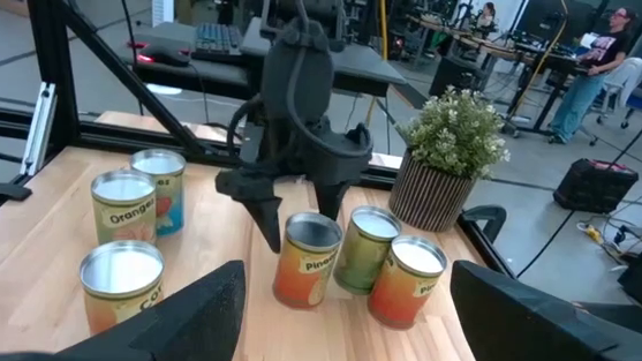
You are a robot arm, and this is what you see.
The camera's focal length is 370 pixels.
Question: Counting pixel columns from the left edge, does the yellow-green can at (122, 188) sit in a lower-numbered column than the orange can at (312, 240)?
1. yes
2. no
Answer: 1

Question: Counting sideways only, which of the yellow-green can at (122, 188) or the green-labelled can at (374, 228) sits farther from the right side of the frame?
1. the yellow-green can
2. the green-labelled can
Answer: 1

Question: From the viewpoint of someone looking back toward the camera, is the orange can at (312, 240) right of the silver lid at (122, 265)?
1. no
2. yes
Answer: 1

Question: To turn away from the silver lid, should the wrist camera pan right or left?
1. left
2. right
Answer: 2

